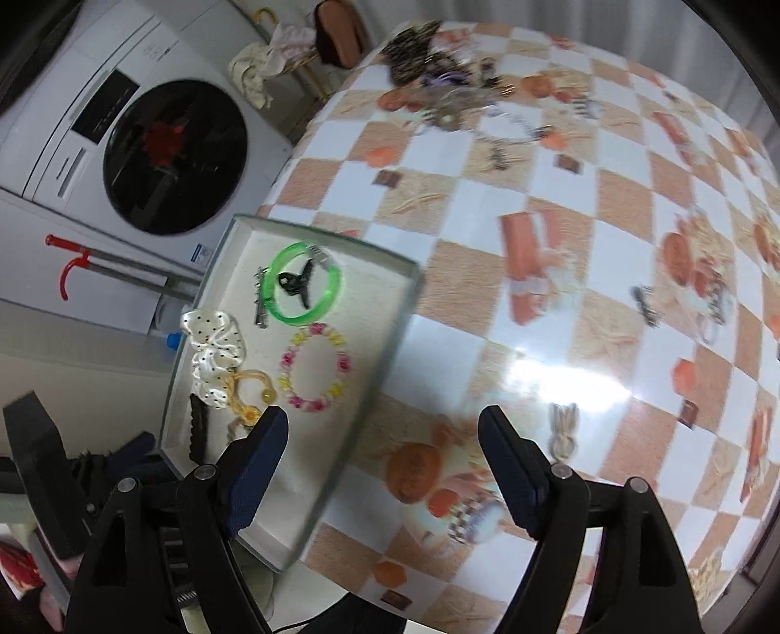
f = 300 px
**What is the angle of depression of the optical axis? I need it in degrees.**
69°

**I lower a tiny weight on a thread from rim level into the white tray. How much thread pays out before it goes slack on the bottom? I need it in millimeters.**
24 mm

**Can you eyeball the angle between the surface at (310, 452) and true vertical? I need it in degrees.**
88°

